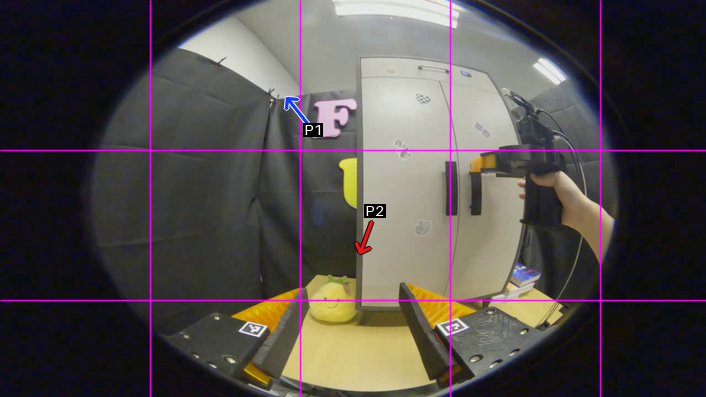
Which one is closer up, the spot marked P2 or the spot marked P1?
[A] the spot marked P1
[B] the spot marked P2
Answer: [B] the spot marked P2
